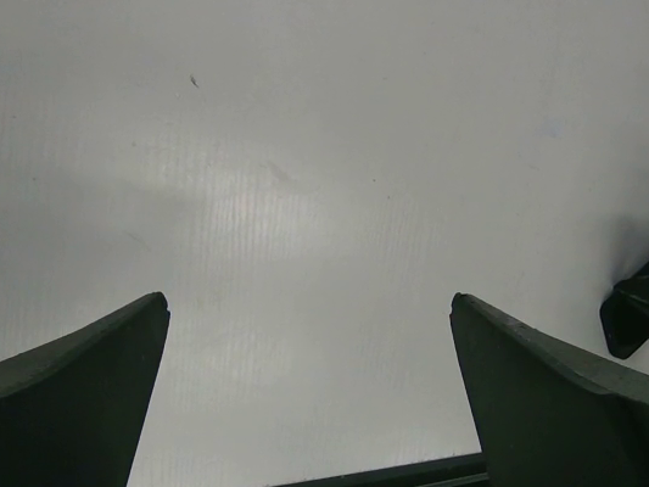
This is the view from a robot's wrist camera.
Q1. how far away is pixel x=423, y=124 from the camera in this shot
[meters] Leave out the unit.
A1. 0.353

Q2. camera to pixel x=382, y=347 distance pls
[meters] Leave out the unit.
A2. 0.369

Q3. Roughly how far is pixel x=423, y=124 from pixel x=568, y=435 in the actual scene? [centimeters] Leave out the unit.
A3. 29.9

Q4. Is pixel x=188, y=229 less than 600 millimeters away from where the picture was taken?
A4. Yep.

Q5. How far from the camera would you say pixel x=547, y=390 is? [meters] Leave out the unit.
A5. 0.089

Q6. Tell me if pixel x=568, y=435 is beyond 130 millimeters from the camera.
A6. Nope.

